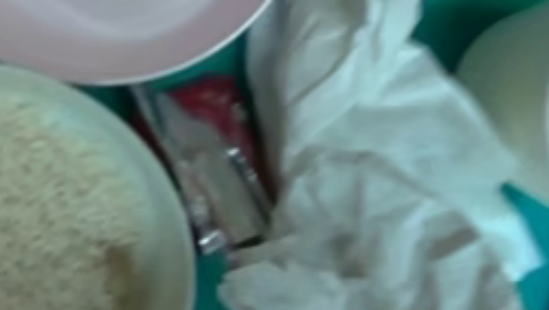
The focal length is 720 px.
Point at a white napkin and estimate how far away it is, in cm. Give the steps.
Pixel: (372, 286)
Edge pixels: (223, 284), (510, 158)
Size in the image = √((510 − 223)² + (284 − 158)²) = 313 px
True size ≈ 8.5 cm
Depth = focal length × true size ÷ size in the image = 720 × 8.5 ÷ 313 = 19.6 cm
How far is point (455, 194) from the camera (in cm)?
19.4
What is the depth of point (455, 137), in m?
0.191
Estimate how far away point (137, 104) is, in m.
0.236
